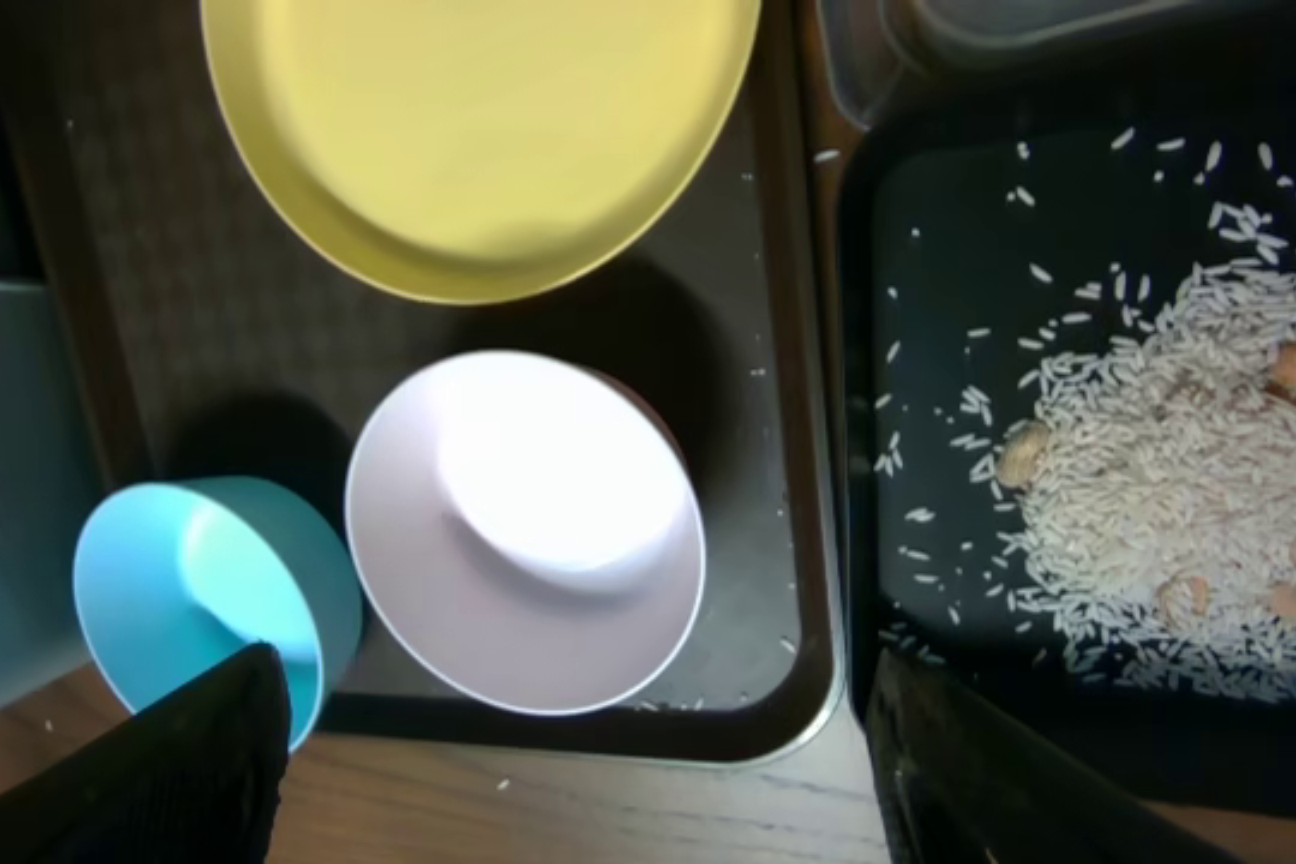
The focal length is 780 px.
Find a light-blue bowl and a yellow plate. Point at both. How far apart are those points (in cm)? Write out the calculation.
Light-blue bowl: pixel (195, 589), depth: about 35.2 cm
Yellow plate: pixel (483, 121), depth: about 25.7 cm
Gap in the image plane: about 22.4 cm
Depth gap = 35.2 - 25.7 = 9.5 cm
Total distance = sqrt(gap in the image plane^2 + depth gap^2) = sqrt(22.4^2 + 9.5^2) = 24.3 cm
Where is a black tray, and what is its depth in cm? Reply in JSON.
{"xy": [934, 361], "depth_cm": 23.3}
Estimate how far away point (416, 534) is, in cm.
28.3
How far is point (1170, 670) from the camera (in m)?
0.233
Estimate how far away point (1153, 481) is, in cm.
21.2
